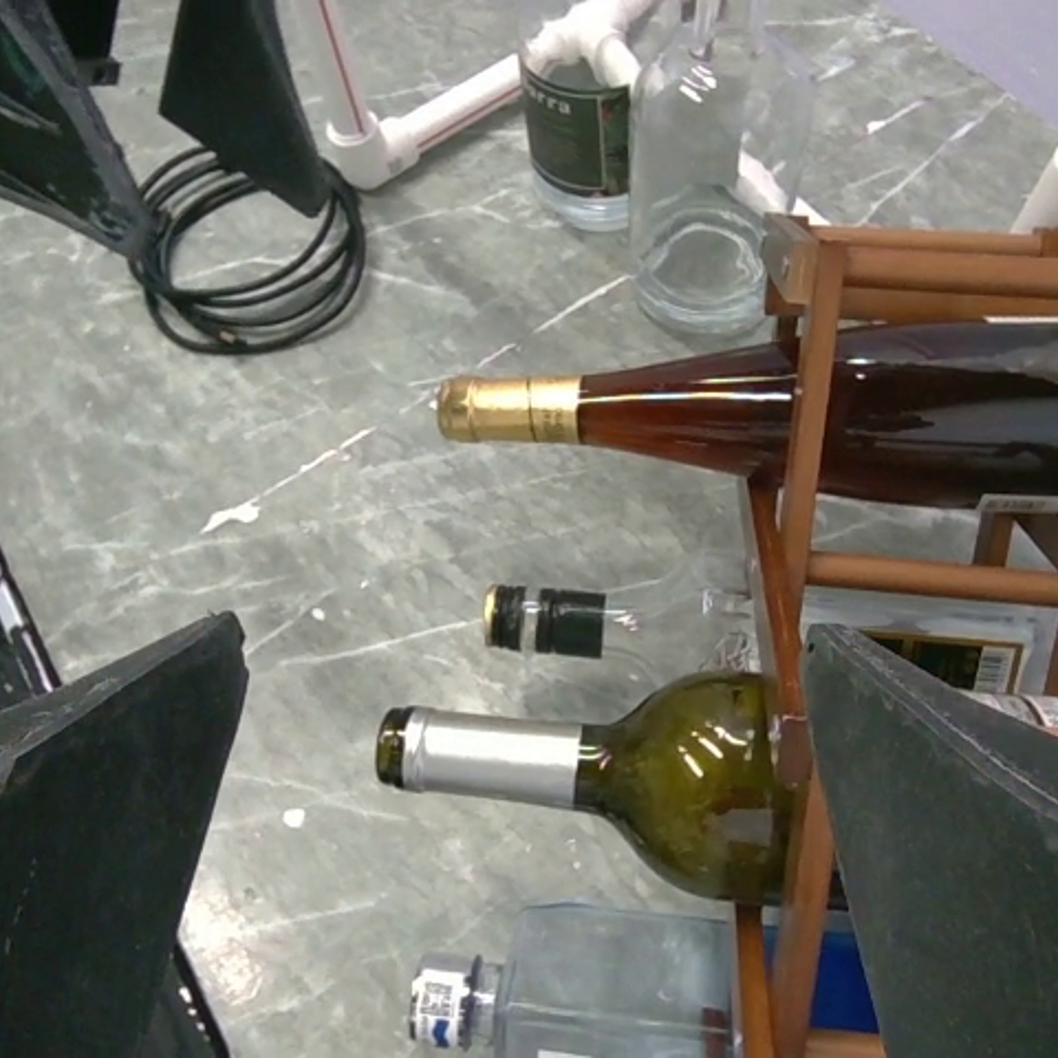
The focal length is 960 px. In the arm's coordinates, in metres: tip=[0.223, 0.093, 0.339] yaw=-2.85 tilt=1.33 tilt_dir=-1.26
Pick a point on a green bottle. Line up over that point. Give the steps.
Green bottle: at (668, 770)
Going straight down, the gripper lands at: (591, 883)
Error right in the picture ≈ 0.030 m
Error up in the picture ≈ 0.016 m
Picture right, in the arm's axes = (cos(yaw), sin(yaw)) = (cos(-2.85), sin(-2.85)) = (-0.958, -0.287)
Picture up, in the arm's axes = (-sin(yaw), cos(yaw)) = (0.287, -0.958)
Move = error right * picture right + error up * picture up = 0.030 * (-0.958, -0.287) + 0.016 * (0.287, -0.958) = (-0.024, -0.024) m
Goal = tip + move = (0.223, 0.093) + (-0.024, -0.024) = (0.199, 0.069) m
Length of the move = sqrt((-0.024)^2 + (-0.024)^2) = 0.034 m
Lined up before the move (within 0.02 m)? 0.034 >= 0.02, so no
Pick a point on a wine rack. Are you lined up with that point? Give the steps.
Wine rack: at (849, 274)
Going straight down, the gripper lands at: (591, 883)
Error right in the picture ≈ 0.093 m
Error up in the picture ≈ 0.161 m
Picture right, in the arm's axes = (cos(yaw), sin(yaw)) = (cos(-2.85), sin(-2.85)) = (-0.958, -0.287)
Picture up, in the arm's axes = (-sin(yaw), cos(yaw)) = (0.287, -0.958)
Move = error right * picture right + error up * picture up = 0.093 * (-0.958, -0.287) + 0.161 * (0.287, -0.958) = (-0.043, -0.181) m
Goal = tip + move = (0.223, 0.093) + (-0.043, -0.181) = (0.180, -0.088) m
Length of the move = sqrt((-0.043)^2 + (-0.181)^2) = 0.186 m
Lined up (within 0.02 m)? 0.186 >= 0.02, so no
